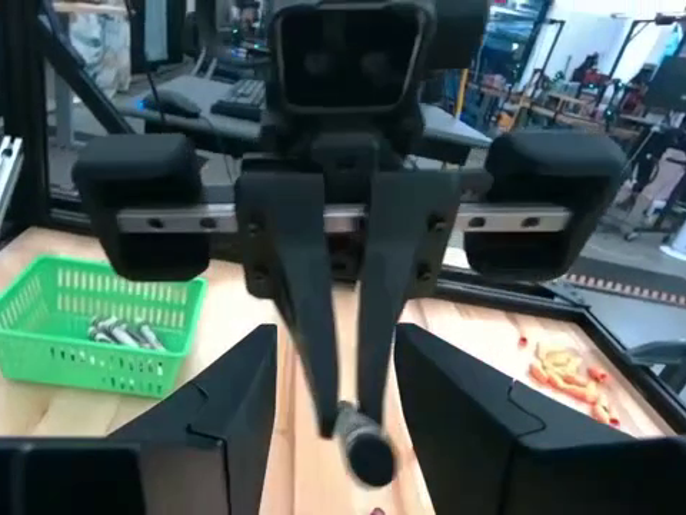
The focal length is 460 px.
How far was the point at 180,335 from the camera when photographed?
41.3 cm

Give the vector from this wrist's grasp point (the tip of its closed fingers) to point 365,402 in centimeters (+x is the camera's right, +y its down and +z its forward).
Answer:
(0.6, 1.8, 1.1)

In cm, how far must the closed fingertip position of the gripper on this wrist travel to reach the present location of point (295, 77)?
9.7

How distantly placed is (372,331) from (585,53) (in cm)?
511.9

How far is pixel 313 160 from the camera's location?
0.549 ft

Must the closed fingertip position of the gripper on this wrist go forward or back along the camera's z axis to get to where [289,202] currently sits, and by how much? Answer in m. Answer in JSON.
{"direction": "forward", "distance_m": 0.041}

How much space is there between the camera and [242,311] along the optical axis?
488 millimetres

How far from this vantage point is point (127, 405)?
339 millimetres

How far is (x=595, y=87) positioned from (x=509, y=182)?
4.97 metres

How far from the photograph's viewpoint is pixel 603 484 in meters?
0.05

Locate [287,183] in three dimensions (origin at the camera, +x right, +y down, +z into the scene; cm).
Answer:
(-1.8, -2.4, 15.1)

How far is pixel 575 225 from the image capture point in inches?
7.09

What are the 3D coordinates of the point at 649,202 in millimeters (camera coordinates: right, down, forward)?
(2542, -459, 4104)

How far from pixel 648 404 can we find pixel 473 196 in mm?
474

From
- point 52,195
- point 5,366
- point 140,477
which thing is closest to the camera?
point 140,477

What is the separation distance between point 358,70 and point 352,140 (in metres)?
0.02

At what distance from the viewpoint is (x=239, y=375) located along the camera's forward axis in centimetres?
7.5

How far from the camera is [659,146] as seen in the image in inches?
155.89

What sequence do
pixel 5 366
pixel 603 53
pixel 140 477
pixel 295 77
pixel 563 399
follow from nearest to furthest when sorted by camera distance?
pixel 140 477 → pixel 295 77 → pixel 5 366 → pixel 563 399 → pixel 603 53

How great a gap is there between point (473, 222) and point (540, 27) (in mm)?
5042

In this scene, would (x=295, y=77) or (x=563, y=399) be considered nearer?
(x=295, y=77)

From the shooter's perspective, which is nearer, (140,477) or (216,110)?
(140,477)

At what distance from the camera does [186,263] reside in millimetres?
193

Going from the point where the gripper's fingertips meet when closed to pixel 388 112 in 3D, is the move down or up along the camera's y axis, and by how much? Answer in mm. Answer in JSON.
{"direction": "up", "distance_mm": 72}

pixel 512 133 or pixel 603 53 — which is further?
pixel 603 53

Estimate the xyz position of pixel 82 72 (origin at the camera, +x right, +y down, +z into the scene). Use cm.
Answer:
(-28.0, -19.9, 47.0)

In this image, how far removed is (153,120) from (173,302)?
23.44 inches
